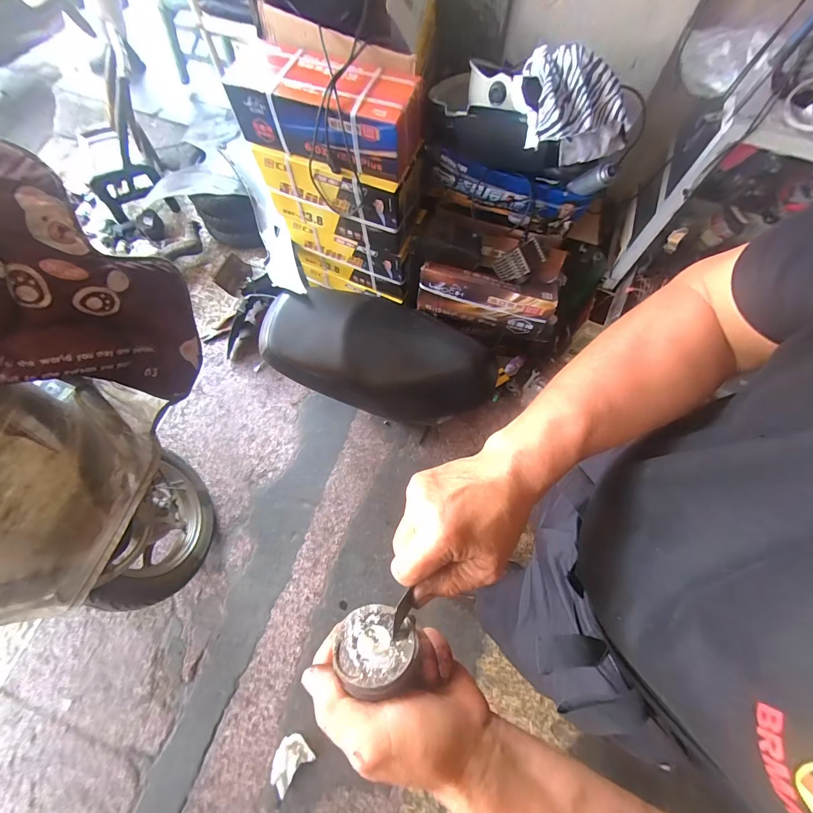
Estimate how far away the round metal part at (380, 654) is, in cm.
24.4
